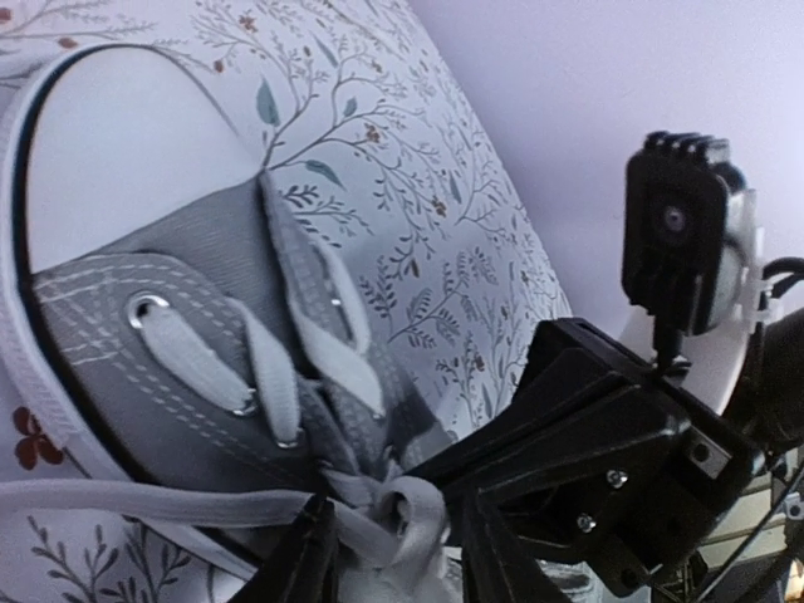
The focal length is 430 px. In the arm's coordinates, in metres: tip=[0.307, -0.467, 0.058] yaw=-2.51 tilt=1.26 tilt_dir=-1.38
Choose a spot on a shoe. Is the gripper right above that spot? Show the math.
Shoe: pixel (189, 346)
Going straight down, the gripper lands at: (399, 512)
Offset right in the picture ≈ -0.054 m
Offset up in the picture ≈ 0.026 m
Picture right, in the arm's axes = (cos(yaw), sin(yaw)) = (cos(-2.51), sin(-2.51)) = (-0.807, -0.590)
Picture up, in the arm's axes = (-sin(yaw), cos(yaw)) = (0.590, -0.807)
Move = offset right × picture right + offset up × picture up = -0.054 × (-0.807, -0.590) + 0.026 × (0.590, -0.807) = (0.059, 0.011) m
Target = tip + move = (0.307, -0.467) + (0.059, 0.011) = (0.366, -0.456) m
Distance to move = √(0.059² + 0.011²) = 0.060 m
Lined up (within 0.02 m)? 0.060 ≥ 0.02, so no
